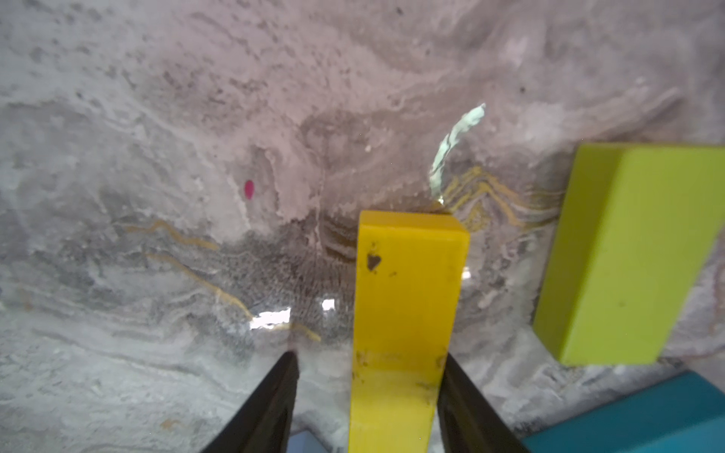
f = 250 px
So how far is the point at <498, 156> from the table at <157, 117>? 94 millimeters
Where in the image can you see a lime bar? <628, 255>
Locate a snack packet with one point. not found
